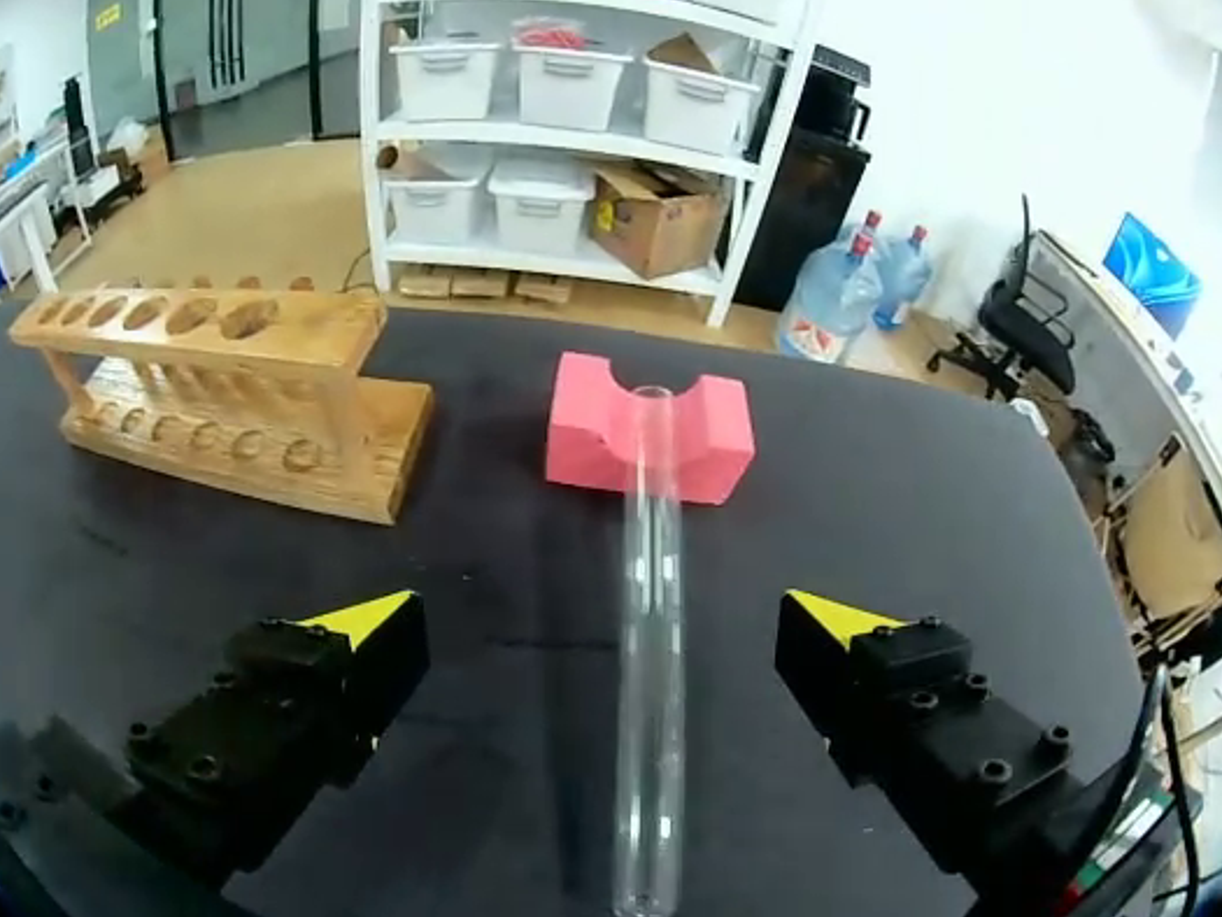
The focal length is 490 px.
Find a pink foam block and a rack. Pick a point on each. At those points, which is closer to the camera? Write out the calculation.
Pink foam block: at (592, 431), depth ≈ 18.6 cm
Rack: at (219, 385), depth ≈ 15.8 cm
Comparison: 15.8 < 18.6
Answer: rack
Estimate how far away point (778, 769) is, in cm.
13.9
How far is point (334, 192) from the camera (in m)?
1.953
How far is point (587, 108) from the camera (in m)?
1.076
